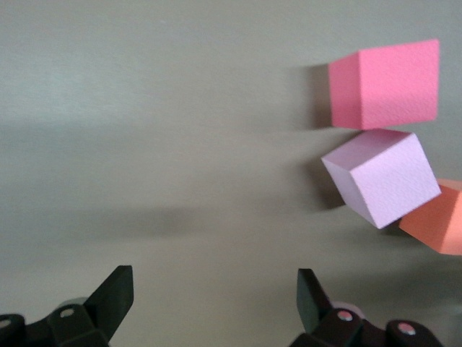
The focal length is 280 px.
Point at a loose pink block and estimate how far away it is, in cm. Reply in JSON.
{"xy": [380, 177], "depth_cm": 22.7}
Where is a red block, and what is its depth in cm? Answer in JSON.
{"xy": [386, 83], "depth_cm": 21.1}
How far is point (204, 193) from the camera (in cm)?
28.5
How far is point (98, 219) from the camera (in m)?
0.29
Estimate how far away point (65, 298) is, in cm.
30.6
